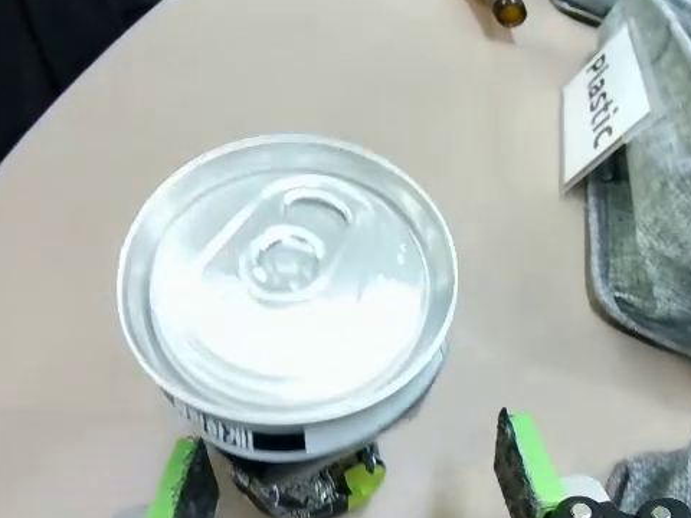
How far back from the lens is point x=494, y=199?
About 27.7 cm from the camera.
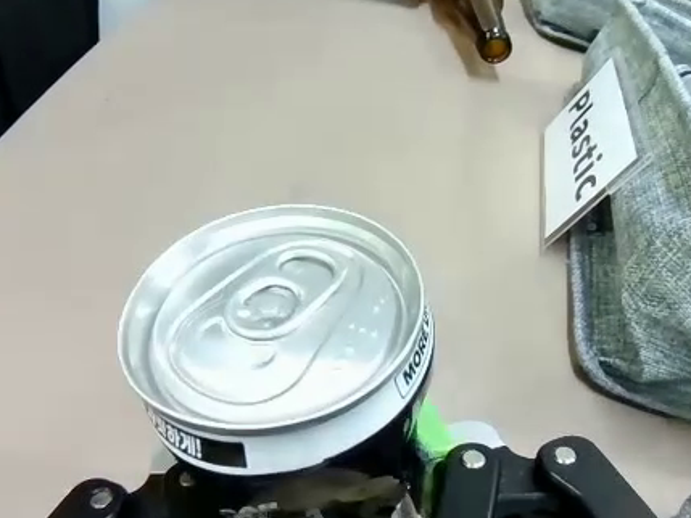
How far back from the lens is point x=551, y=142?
About 35.9 cm from the camera.
